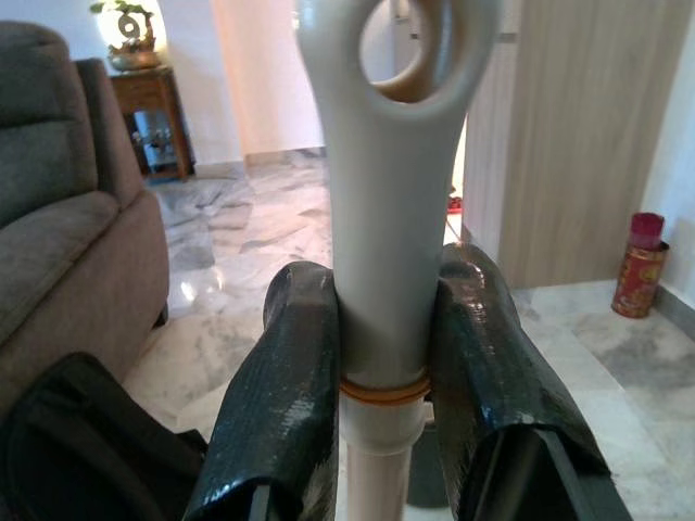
- Determine whether the spot at x=546, y=28 or the spot at x=579, y=329 is closer to the camera.
- the spot at x=546, y=28
- Find the depth of the spot at x=374, y=181.
- 7 centimeters
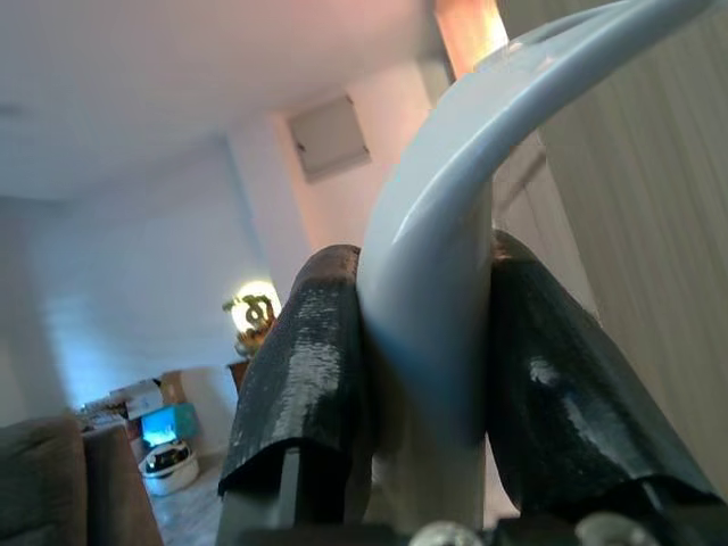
- Determine whether the spot at x=414, y=313 or the spot at x=635, y=302 is closer to the camera.
- the spot at x=414, y=313
- Find the depth of the spot at x=605, y=300.
- 76 centimeters
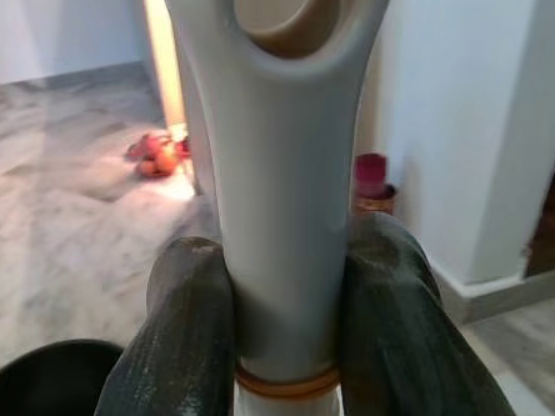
- Determine whether the spot at x=479, y=261 or the spot at x=251, y=70 is closer to the camera.
- the spot at x=251, y=70
- Find the depth of the spot at x=225, y=113.
- 7 centimeters
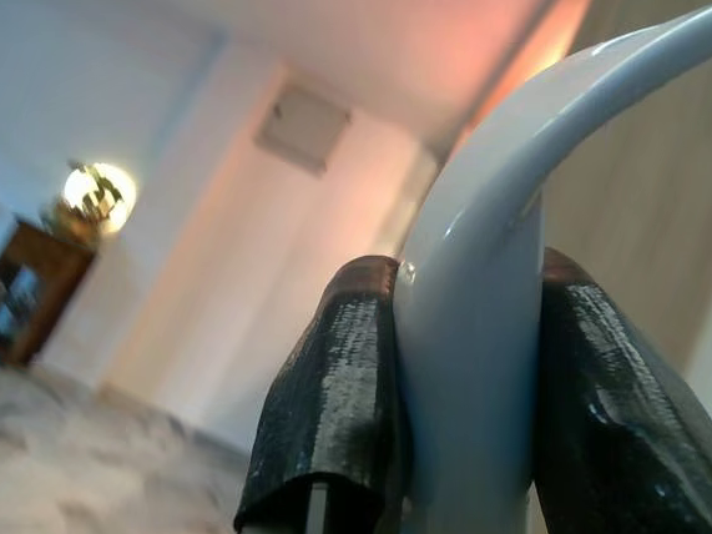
- Find the depth of the spot at x=442, y=283.
- 6 centimeters
